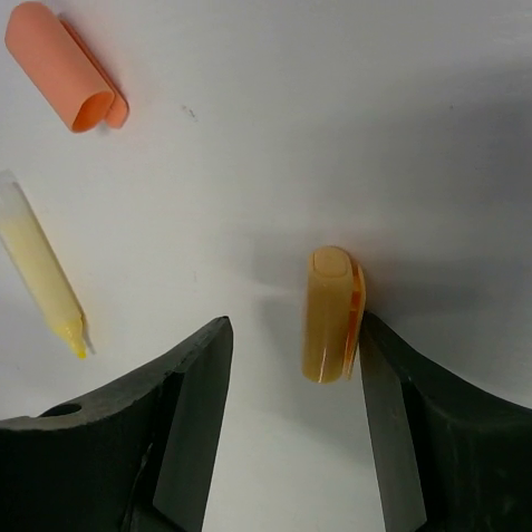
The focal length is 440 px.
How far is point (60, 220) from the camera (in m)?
0.217
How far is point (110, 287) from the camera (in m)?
0.221
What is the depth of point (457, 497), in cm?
5.8
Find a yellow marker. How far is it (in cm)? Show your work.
Pixel: (5, 203)
Opposite edges: (22, 276), (56, 258)
Span in the image = √((56 − 22)² + (276 − 258)²) = 38 px
True span ≈ 1.9 cm
Depth = focal length × true span ÷ span in the image = 440 × 1.9 ÷ 38 = 22.0 cm
